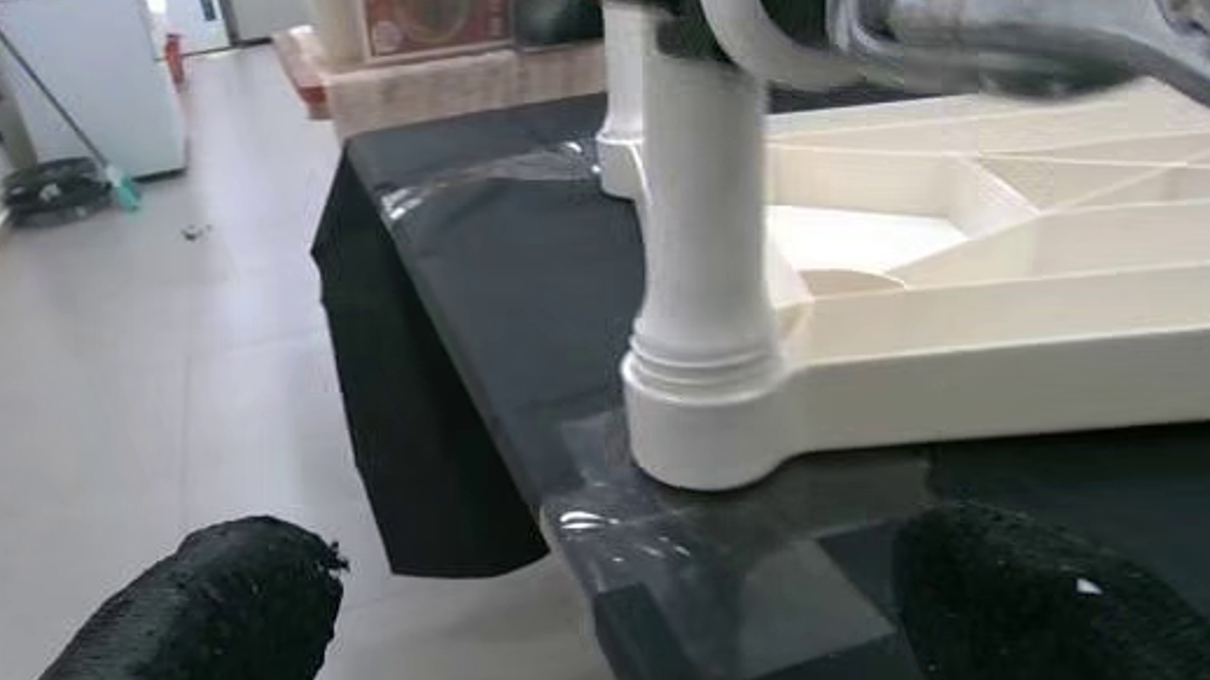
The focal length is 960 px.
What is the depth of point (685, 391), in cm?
28.0
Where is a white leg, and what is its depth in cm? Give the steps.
Pixel: (704, 372)
Endpoints: (699, 487), (711, 64)
Size in pixels = sqrt((711 - 699)^2 + (487 - 64)^2) = 423 px
Physical size: about 12.0 cm
Distance from the camera = focal length * physical size / size in pixels = 960 * 12.0 / 423 = 27.2 cm
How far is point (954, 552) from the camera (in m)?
0.090
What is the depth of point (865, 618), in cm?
24.9
